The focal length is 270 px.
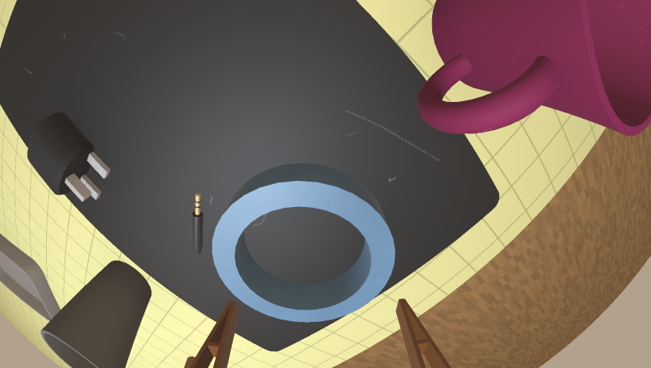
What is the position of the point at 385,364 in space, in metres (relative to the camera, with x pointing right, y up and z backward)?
(0.475, -1.424, -1.791)

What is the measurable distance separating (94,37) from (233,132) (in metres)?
0.12

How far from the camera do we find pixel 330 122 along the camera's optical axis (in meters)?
0.14

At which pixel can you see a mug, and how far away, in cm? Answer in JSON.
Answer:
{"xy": [559, 54], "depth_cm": 4.7}

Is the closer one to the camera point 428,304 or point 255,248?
point 255,248

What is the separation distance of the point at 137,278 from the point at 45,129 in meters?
0.13

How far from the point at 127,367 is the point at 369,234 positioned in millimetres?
429

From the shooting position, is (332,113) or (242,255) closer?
(332,113)

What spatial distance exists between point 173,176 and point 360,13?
138mm

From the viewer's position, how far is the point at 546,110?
5.25 inches

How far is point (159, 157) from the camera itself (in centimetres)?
14.1

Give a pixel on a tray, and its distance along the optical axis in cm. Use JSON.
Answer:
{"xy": [34, 275], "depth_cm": 17.5}

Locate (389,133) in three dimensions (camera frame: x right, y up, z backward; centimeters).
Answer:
(3.4, 2.7, -14.0)

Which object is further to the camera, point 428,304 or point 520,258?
point 520,258

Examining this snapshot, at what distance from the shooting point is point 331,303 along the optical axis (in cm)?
16.1

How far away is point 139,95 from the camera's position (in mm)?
125

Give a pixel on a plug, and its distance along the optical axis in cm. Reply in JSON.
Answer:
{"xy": [197, 225], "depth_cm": 15.3}

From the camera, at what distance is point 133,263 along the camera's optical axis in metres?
0.18

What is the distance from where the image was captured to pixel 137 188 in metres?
0.15

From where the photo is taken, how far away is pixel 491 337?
5.785ft

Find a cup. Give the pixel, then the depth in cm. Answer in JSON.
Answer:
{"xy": [100, 319], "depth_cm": 12.2}
